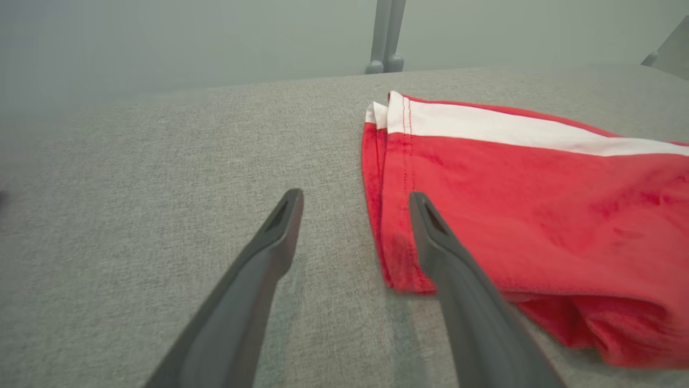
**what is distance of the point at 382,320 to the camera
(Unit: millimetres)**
Somewhere near 117 mm.

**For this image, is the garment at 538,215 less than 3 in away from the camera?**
no

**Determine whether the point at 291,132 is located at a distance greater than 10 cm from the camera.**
yes

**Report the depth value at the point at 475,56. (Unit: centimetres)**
The camera is 63.0 cm from the point at 475,56.

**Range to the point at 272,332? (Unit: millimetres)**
Estimated at 112 mm.

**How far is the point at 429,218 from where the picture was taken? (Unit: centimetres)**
I'd say 8.6 cm.

